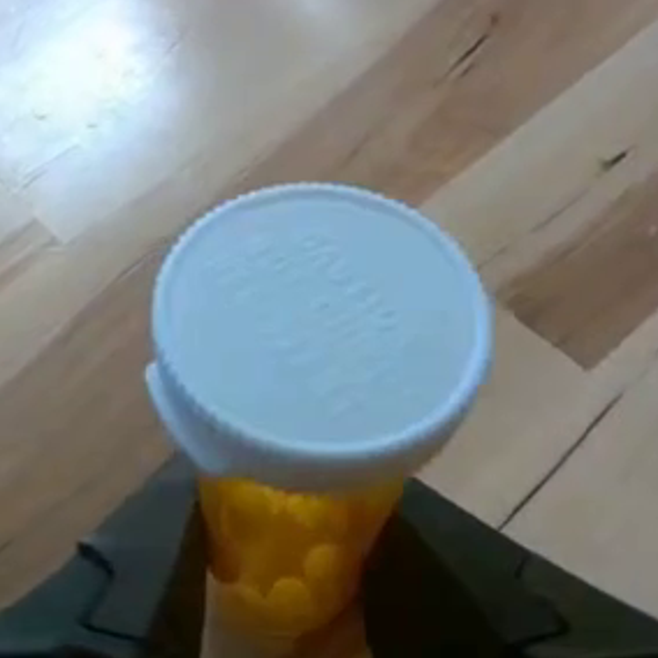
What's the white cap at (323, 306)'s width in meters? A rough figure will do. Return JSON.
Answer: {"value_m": 0.03}
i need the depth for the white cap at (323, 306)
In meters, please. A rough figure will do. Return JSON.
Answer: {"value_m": 0.06}
